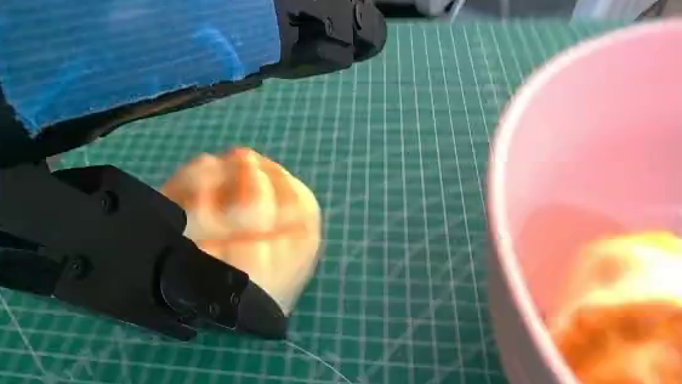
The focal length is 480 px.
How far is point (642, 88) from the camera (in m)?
0.17
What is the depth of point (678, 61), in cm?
16.4
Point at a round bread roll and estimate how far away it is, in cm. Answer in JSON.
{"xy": [245, 219], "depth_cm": 17.4}
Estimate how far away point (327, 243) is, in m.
0.21
